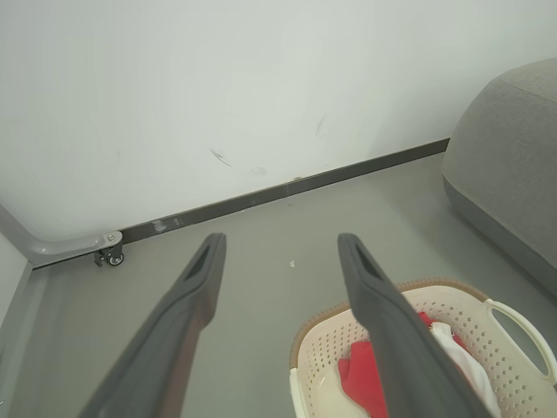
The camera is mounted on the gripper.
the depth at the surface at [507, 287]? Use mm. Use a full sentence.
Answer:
Looking through the camera, the surface at [507, 287] is about 547 millimeters away.
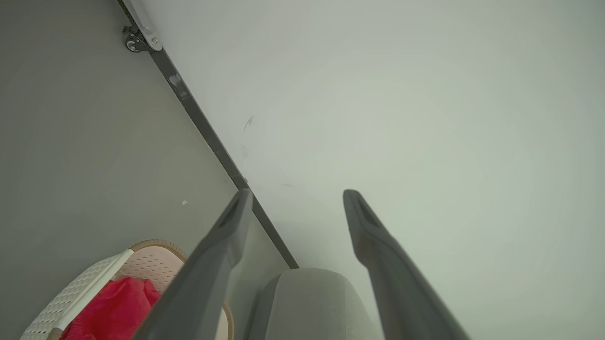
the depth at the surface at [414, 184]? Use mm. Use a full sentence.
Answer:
Looking through the camera, the surface at [414, 184] is about 764 millimeters away.
